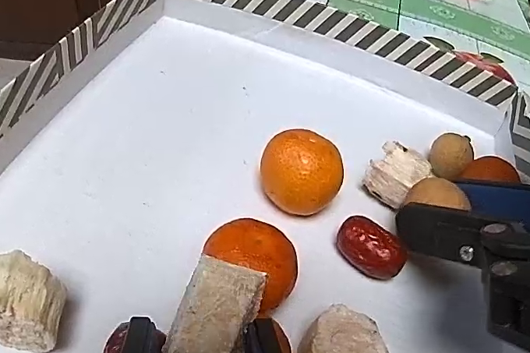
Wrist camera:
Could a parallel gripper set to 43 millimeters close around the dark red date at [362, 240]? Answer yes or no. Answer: yes
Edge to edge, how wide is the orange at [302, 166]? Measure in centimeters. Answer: Around 3.2 centimeters across.
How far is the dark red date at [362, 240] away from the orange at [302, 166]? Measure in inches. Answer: About 1.4 inches apart.
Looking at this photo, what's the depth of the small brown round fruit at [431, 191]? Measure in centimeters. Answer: Roughly 17.0 centimeters.
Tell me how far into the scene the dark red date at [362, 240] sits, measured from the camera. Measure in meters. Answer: About 0.173 meters.
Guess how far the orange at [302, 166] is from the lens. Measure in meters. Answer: Roughly 0.176 meters.
